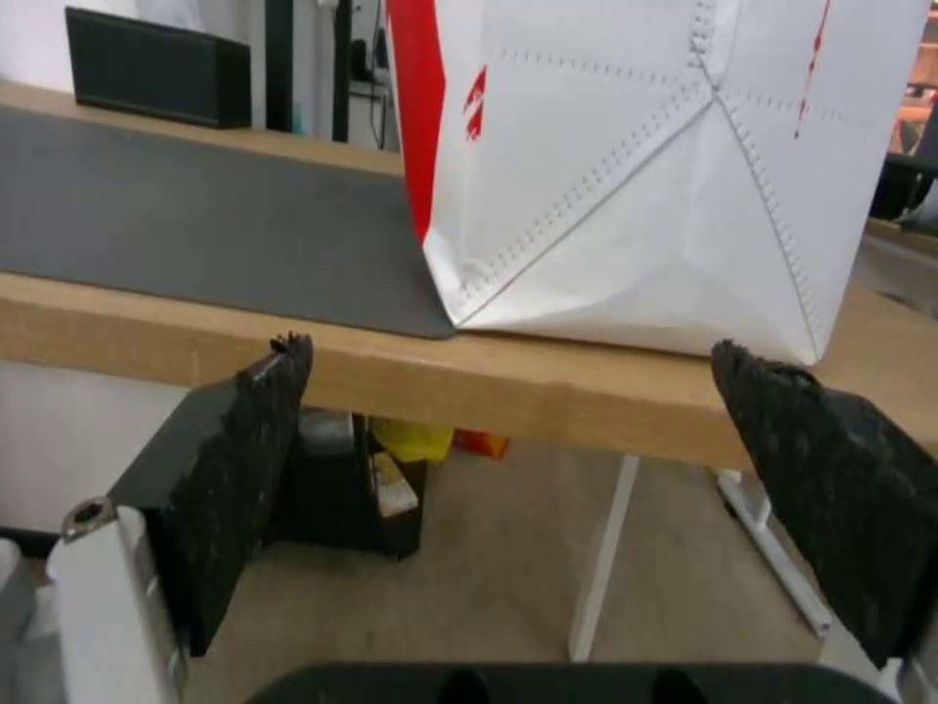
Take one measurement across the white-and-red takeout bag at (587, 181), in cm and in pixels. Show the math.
Physical size ≈ 22.6 cm
Opposite edges: (407, 181), (876, 181)
Size in the image = 876 − 407 = 469 px
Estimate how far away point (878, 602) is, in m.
0.076
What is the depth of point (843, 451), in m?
0.083
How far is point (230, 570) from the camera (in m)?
0.091
